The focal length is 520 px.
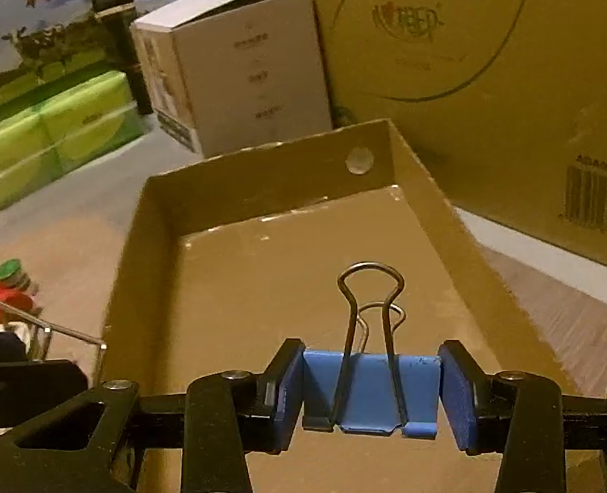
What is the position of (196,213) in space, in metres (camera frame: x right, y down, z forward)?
(-0.094, -0.028, 0.463)

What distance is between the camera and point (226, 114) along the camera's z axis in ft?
1.45

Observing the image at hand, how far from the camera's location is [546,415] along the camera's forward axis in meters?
0.08

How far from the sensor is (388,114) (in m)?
0.44

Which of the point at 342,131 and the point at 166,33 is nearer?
the point at 166,33

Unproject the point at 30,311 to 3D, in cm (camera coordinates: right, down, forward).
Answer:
(-23.9, 5.8, 41.9)

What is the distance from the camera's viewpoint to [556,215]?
0.34 meters

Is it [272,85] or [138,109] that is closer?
[272,85]

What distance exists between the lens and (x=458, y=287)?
13.42 inches

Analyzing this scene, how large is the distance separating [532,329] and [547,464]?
17.3 cm

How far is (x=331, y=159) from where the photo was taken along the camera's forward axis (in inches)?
17.72

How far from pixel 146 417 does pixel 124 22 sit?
0.77 meters

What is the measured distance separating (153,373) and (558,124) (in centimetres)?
30.5

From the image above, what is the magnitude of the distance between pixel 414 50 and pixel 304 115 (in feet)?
0.46

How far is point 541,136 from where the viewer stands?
1.051 feet

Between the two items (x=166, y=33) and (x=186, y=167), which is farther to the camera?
(x=186, y=167)

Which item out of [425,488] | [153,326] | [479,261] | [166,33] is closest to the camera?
[425,488]

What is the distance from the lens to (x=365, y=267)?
380 mm

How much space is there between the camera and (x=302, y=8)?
0.44 metres

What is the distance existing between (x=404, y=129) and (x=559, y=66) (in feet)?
0.54

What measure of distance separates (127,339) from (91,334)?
0.334ft

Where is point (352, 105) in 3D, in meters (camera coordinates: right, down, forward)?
(0.044, -0.129, 0.474)

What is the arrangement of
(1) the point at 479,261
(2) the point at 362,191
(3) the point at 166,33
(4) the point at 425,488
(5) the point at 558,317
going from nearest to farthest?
1. (4) the point at 425,488
2. (1) the point at 479,261
3. (5) the point at 558,317
4. (3) the point at 166,33
5. (2) the point at 362,191
